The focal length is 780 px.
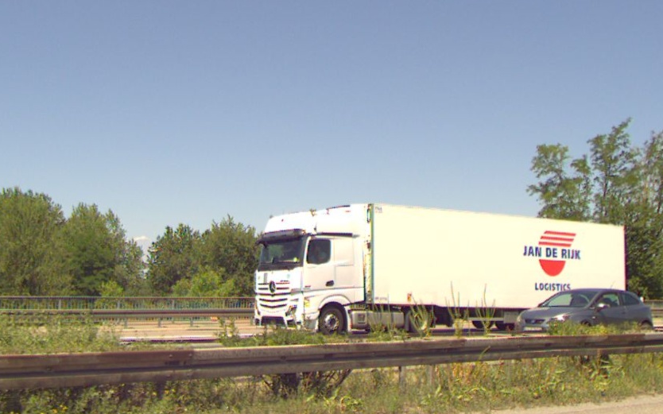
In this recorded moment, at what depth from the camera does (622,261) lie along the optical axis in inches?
1324

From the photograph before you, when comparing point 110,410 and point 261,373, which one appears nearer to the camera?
point 110,410

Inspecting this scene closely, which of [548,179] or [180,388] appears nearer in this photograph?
[180,388]

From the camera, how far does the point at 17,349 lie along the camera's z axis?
6.34 meters

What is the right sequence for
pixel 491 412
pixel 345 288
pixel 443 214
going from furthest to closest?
1. pixel 443 214
2. pixel 345 288
3. pixel 491 412

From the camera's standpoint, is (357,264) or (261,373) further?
(357,264)

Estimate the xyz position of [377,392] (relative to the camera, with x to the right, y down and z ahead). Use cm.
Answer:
(50, 201, 884)

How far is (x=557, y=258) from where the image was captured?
31.0 metres

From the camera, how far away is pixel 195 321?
27955 millimetres

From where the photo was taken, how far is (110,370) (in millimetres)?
7034

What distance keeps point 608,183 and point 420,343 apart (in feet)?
173

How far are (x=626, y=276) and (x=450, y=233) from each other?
34.2 ft

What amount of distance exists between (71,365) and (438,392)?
4.39 meters

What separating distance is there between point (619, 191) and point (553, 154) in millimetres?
6200

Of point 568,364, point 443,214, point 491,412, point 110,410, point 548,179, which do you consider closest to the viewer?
point 110,410

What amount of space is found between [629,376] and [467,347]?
2.75 m

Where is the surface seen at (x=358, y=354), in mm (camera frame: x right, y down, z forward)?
(293, 1638, 9114)

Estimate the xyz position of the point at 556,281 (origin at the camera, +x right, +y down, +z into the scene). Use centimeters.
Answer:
(833, 276, 3090)

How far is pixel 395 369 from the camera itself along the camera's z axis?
10567mm

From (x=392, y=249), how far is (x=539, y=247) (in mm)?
7152

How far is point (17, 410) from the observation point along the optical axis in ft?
21.4

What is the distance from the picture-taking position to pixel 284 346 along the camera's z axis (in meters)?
8.35

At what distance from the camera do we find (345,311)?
24.3 meters
